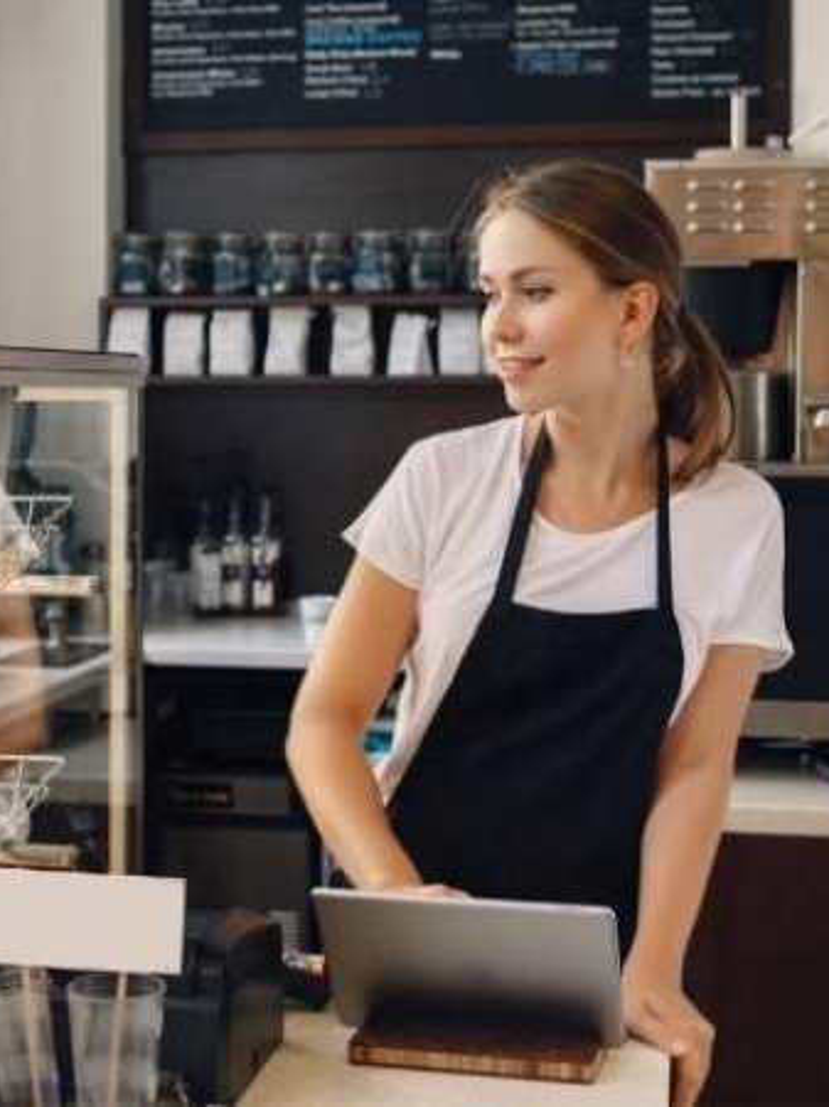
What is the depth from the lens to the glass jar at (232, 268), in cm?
453.9
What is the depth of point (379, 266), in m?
4.45
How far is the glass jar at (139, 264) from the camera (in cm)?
454.3
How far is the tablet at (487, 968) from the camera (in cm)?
164.6
